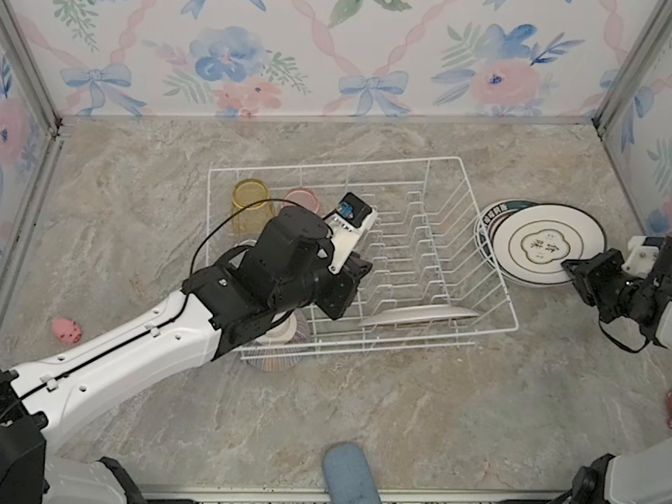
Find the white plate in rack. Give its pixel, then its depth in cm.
(426, 312), 81.8 cm
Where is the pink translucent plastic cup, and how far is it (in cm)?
(301, 196), 96.8 cm
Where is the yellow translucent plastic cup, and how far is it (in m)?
(249, 192), 0.988 m
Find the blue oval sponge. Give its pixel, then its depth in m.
(352, 488), 0.763 m
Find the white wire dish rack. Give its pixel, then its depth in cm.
(437, 272), 98.0 cm
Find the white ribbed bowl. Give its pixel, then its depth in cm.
(284, 332), 85.3 cm
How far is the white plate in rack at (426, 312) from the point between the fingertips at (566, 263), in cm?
29.4
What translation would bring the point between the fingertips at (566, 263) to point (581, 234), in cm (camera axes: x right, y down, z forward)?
3.7, -4.6, 2.6
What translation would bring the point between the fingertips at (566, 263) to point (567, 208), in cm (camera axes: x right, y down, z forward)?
2.8, -8.8, 5.3
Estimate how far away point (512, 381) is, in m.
0.884
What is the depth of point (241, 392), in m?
0.874
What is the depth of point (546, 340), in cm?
92.7
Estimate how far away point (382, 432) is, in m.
0.839
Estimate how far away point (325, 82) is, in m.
1.196
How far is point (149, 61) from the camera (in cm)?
115.1
